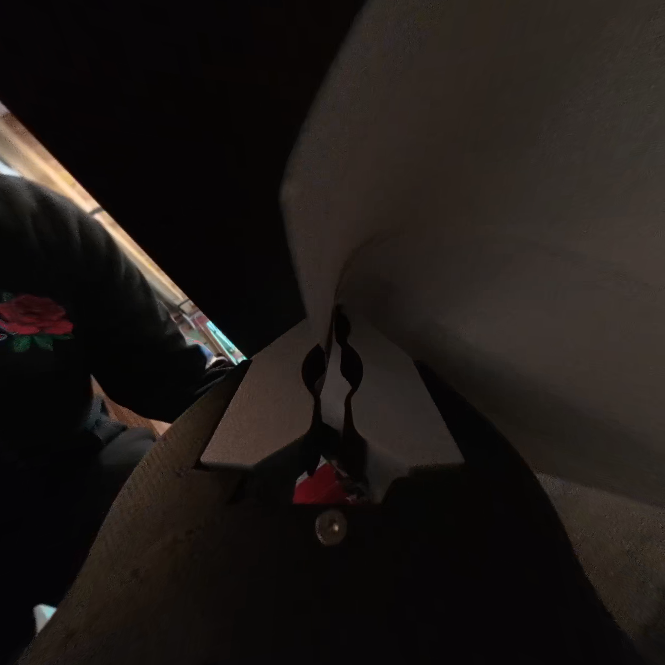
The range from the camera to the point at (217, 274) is 4.8 inches.
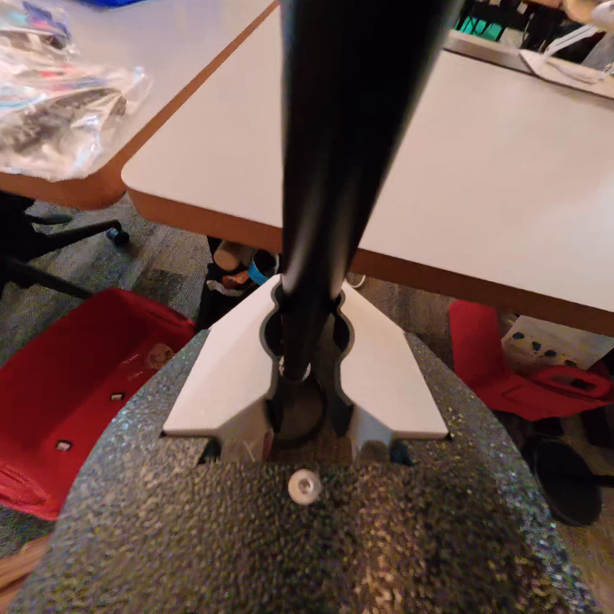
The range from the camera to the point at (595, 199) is 12.4 inches.
